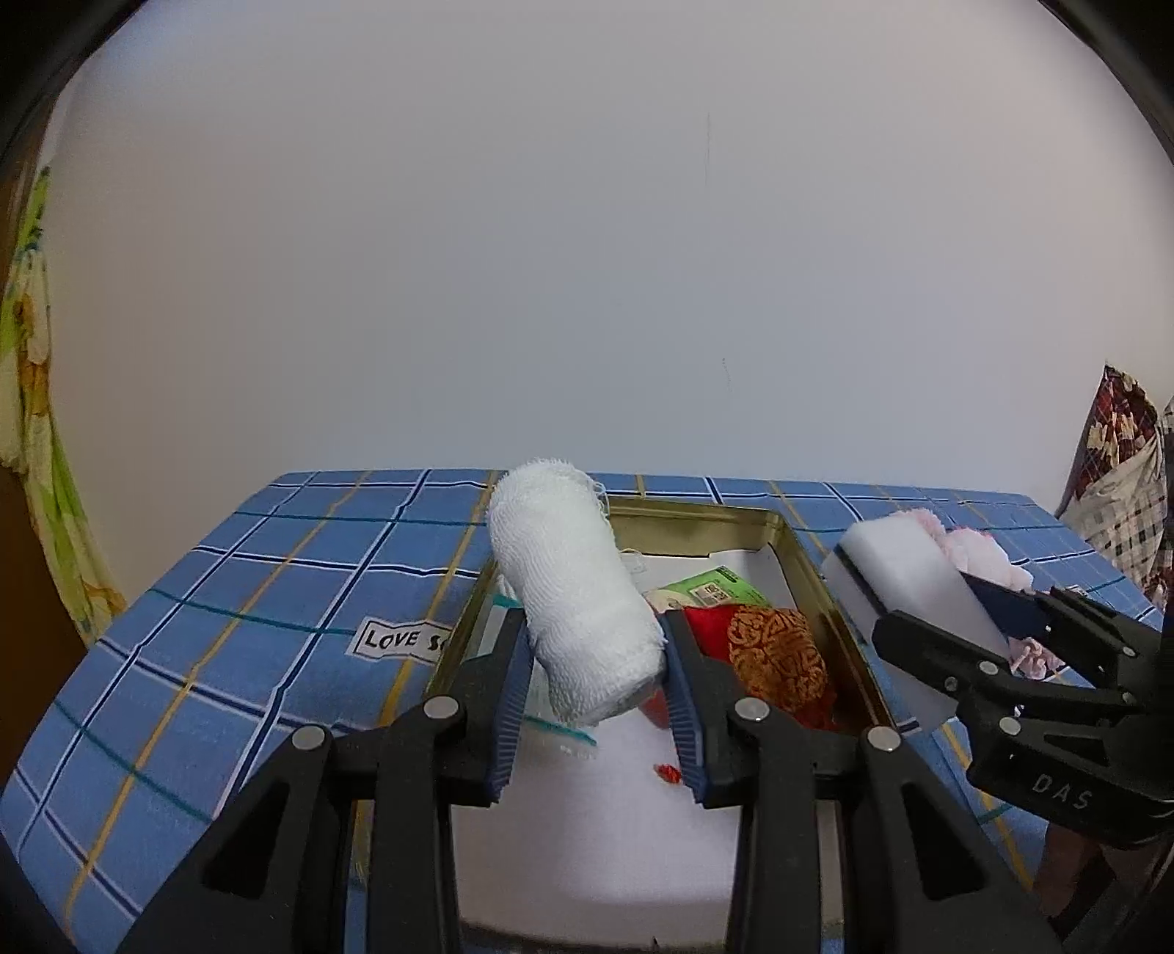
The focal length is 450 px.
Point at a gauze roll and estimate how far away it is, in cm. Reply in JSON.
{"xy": [596, 641], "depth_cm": 10.3}
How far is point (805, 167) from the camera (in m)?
0.345
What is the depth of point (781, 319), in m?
0.429
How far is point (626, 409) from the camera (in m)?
0.479
